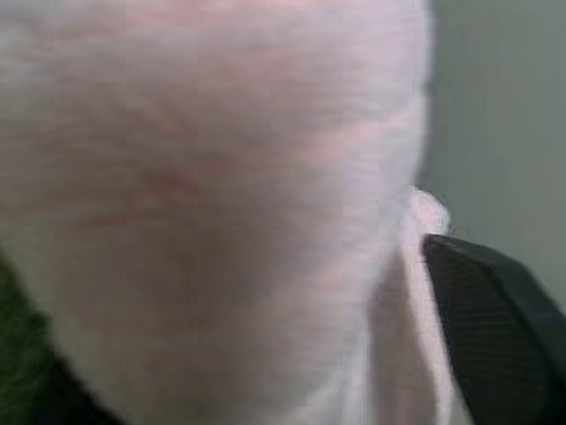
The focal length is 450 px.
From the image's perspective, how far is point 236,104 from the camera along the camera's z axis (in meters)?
0.062

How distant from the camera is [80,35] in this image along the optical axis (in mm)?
64

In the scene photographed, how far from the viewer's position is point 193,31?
0.207 ft

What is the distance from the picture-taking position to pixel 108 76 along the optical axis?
63mm

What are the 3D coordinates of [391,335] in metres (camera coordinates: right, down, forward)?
(0.025, 0.028, 0.102)

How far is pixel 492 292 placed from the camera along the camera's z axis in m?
0.073

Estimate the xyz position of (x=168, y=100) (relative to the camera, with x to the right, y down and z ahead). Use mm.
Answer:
(-16, -16, 62)

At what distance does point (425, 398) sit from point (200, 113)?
82 millimetres

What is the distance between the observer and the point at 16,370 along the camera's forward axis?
66mm

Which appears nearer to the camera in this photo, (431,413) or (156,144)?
(156,144)

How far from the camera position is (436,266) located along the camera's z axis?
0.088 meters

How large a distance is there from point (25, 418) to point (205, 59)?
0.202ft

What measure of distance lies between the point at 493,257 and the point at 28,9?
0.091m

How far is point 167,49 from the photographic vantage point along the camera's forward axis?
0.206 ft

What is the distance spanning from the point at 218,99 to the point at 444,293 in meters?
0.056

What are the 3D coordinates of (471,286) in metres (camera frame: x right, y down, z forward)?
(0.033, 0.013, 0.077)

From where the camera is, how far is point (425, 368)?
103 millimetres

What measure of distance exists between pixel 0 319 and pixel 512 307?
0.253 feet

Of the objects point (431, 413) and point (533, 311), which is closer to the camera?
point (533, 311)
